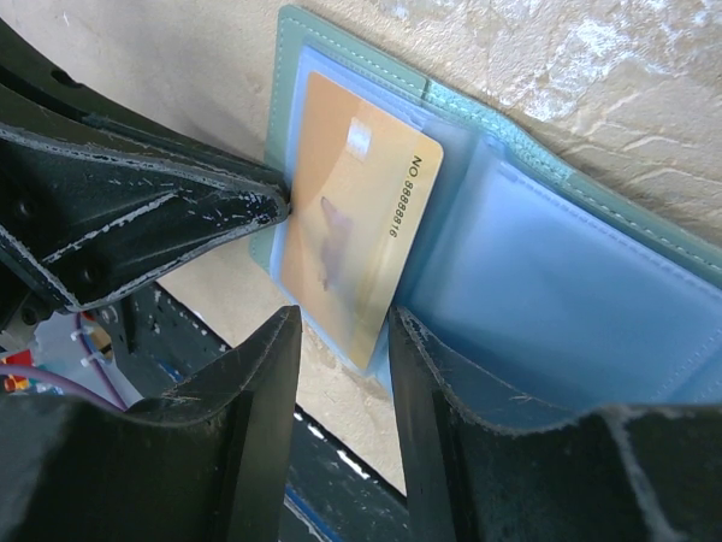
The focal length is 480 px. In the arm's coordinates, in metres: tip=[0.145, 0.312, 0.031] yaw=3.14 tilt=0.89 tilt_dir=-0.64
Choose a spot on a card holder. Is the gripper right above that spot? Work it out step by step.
Card holder: pixel (566, 289)
Going straight down, the gripper lands at: (366, 305)
Offset right in the picture ≈ 0.061 m
Offset up in the picture ≈ 0.026 m
Picture right, in the arm's axes = (cos(yaw), sin(yaw)) = (cos(3.14), sin(3.14)) = (-1.000, 0.002)
Picture up, in the arm's axes = (-sin(yaw), cos(yaw)) = (-0.002, -1.000)
Move = offset right * picture right + offset up * picture up = 0.061 * (-1.000, 0.002) + 0.026 * (-0.002, -1.000) = (-0.061, -0.026) m
Goal = tip + move = (0.145, 0.312) + (-0.061, -0.026) = (0.084, 0.286) m
Length of the move = sqrt((-0.061)^2 + (-0.026)^2) = 0.066 m
Lined up (within 0.02 m)? 0.066 >= 0.02, so no
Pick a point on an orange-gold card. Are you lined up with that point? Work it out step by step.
Orange-gold card: pixel (367, 169)
Going straight down, the gripper lands at: (366, 305)
Offset right in the picture ≈ 0.001 m
Offset up in the picture ≈ 0.045 m
Picture right, in the arm's axes = (cos(yaw), sin(yaw)) = (cos(3.14), sin(3.14)) = (-1.000, 0.002)
Picture up, in the arm's axes = (-sin(yaw), cos(yaw)) = (-0.002, -1.000)
Move = offset right * picture right + offset up * picture up = 0.001 * (-1.000, 0.002) + 0.045 * (-0.002, -1.000) = (-0.001, -0.045) m
Goal = tip + move = (0.145, 0.312) + (-0.001, -0.045) = (0.144, 0.267) m
Length of the move = sqrt((-0.001)^2 + (-0.045)^2) = 0.045 m
Lined up (within 0.02 m)? 0.045 >= 0.02, so no
